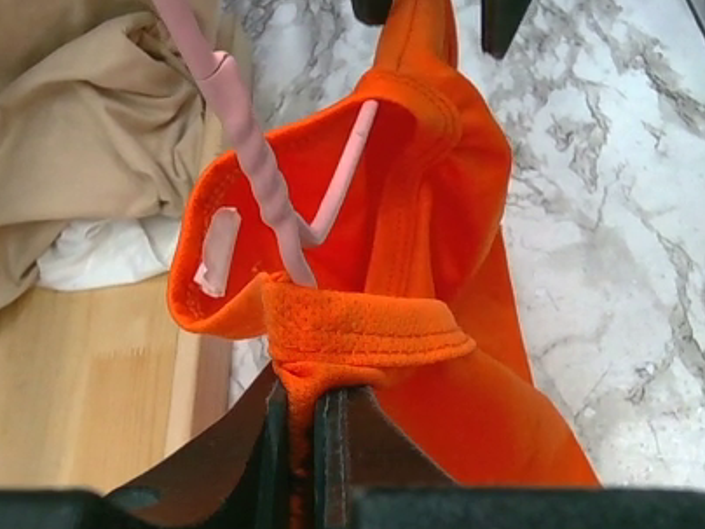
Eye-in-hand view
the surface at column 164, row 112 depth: 49 cm
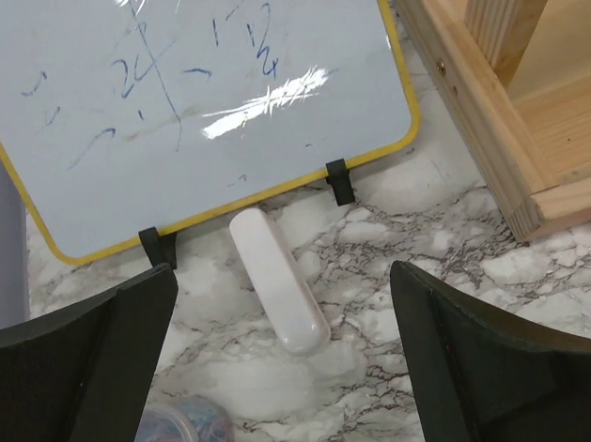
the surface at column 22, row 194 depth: 28 cm
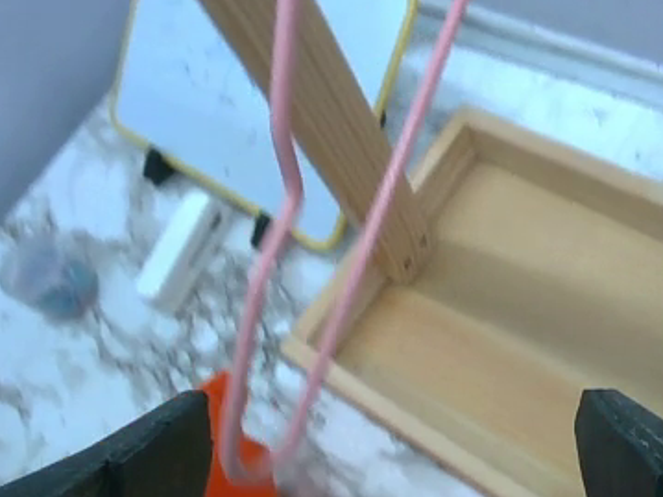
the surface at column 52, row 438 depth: 63 cm
